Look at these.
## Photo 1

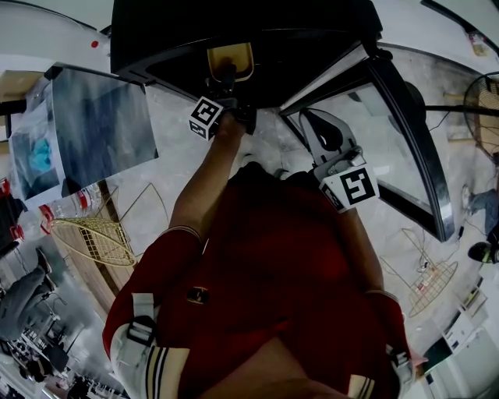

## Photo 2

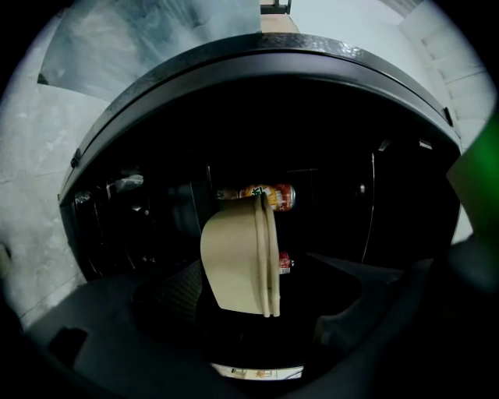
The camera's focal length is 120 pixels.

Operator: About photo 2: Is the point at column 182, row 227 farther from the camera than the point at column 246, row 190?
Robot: Yes
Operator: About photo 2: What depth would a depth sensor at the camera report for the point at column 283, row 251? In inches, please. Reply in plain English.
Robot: The estimated depth of the point at column 283, row 251 from the camera is 11.4 inches.
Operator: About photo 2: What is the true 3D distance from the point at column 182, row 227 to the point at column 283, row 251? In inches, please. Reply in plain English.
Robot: The distance separating the point at column 182, row 227 and the point at column 283, row 251 is roughly 13.7 inches.
